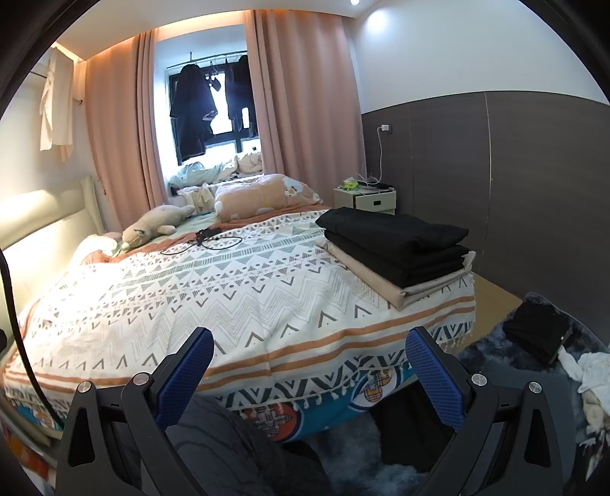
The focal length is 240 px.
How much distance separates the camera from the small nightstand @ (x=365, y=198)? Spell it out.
one hundred seventy-one centimetres

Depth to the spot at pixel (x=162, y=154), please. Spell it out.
one hundred fifty-four centimetres

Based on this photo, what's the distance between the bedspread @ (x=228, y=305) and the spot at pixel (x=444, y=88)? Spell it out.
one hundred sixty-seven centimetres

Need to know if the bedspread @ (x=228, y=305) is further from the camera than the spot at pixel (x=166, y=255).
no

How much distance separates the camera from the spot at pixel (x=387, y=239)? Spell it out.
forty-six centimetres

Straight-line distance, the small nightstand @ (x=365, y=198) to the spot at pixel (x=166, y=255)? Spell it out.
one hundred forty-one centimetres

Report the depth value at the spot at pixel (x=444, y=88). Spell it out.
ninety-nine centimetres

